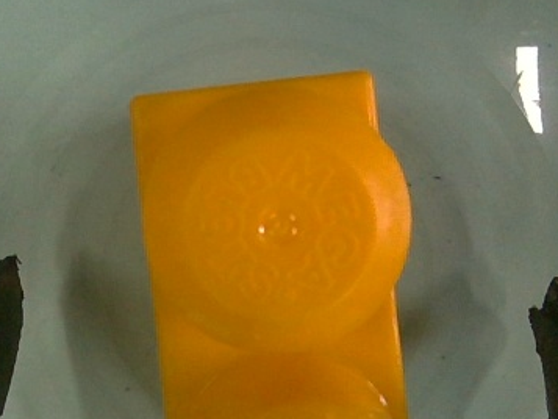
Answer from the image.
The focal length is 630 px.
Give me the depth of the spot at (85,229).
Around 0.112 metres
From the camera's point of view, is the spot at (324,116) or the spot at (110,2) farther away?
The spot at (110,2)
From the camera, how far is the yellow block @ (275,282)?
Around 0.071 metres
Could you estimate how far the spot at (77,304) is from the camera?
Around 0.112 metres
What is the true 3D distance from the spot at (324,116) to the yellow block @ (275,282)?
Around 0.019 metres
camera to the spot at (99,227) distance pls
Around 0.112 metres
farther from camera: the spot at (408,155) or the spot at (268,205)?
The spot at (408,155)
